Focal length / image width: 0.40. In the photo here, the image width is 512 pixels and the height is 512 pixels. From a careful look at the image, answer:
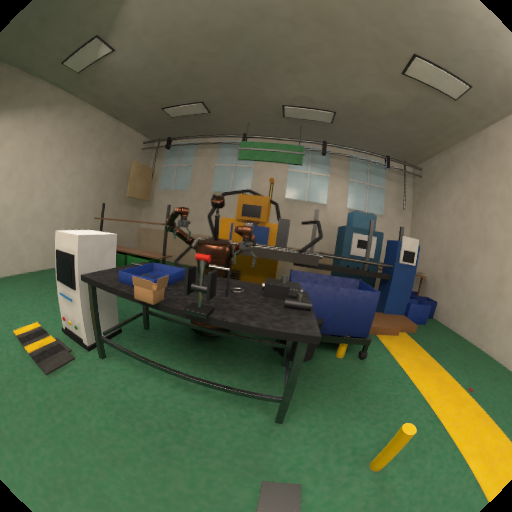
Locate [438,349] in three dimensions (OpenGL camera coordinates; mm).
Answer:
(2828, -1449, -2034)

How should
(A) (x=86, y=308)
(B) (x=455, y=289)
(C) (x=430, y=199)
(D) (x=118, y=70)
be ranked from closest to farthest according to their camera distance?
1. (A) (x=86, y=308)
2. (D) (x=118, y=70)
3. (B) (x=455, y=289)
4. (C) (x=430, y=199)

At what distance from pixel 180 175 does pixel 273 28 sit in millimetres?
5227

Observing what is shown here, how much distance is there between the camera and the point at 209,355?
1897 millimetres

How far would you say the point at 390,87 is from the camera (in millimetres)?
2112

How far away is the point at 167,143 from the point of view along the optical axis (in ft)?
16.800

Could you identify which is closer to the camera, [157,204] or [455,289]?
[455,289]

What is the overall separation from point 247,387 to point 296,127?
5531 millimetres

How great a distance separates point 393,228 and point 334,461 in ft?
20.061

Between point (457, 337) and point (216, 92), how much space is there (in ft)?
22.719

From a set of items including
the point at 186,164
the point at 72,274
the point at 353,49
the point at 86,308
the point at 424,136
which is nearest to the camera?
the point at 72,274

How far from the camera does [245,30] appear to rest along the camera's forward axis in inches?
63.14

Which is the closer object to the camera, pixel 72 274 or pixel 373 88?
pixel 72 274

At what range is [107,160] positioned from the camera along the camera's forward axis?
169.25 inches

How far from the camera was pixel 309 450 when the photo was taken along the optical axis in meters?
0.863

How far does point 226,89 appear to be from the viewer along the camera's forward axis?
10.499 feet

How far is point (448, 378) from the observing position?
1.330 meters

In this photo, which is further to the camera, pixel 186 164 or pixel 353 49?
pixel 186 164

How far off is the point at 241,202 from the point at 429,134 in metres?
4.631

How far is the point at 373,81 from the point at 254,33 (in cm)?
207.2

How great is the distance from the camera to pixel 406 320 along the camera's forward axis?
2945 millimetres

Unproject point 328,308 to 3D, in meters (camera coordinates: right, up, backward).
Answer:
(0.769, -0.557, -2.032)

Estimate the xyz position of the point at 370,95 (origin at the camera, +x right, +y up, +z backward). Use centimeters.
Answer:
(212.1, 297.3, -254.1)
